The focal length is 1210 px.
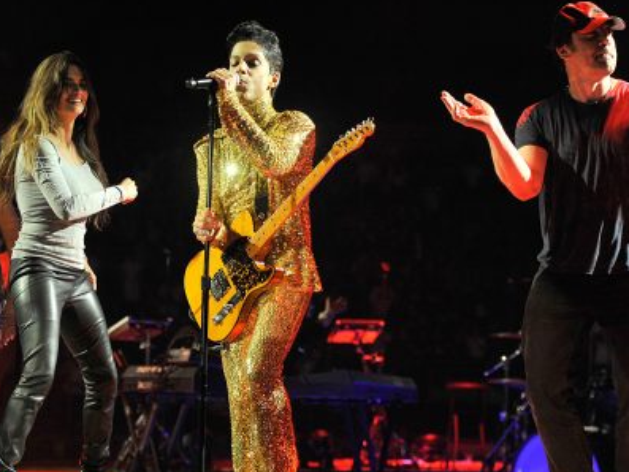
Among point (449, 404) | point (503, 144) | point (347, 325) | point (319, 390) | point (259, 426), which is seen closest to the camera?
point (503, 144)

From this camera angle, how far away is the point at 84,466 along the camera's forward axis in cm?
539

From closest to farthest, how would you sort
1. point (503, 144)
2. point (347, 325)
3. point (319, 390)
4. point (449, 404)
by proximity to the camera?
point (503, 144), point (319, 390), point (347, 325), point (449, 404)

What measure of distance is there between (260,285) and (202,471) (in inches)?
35.2

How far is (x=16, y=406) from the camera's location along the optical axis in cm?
512

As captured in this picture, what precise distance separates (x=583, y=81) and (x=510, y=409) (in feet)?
21.6

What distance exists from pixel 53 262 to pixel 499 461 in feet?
24.0

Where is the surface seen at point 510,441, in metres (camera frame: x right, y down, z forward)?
(1.64, 1.71, 10.11)

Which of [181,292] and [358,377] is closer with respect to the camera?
[358,377]

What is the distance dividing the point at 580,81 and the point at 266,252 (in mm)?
1456

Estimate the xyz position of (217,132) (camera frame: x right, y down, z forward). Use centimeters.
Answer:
(-43, -46, 533)

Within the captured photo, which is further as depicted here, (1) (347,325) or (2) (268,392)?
(1) (347,325)

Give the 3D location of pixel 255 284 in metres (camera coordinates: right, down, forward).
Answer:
(-0.24, 0.20, 4.90)

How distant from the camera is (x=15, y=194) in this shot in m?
5.75

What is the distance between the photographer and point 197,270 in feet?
17.0

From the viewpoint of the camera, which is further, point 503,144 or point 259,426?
point 259,426

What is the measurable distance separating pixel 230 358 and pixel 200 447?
847 mm

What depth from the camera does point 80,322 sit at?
527 cm

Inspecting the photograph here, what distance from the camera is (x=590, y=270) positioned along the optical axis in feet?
13.2

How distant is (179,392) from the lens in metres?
8.62

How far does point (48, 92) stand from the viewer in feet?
17.8

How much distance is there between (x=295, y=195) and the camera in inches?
193

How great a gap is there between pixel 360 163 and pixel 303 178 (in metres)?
8.58
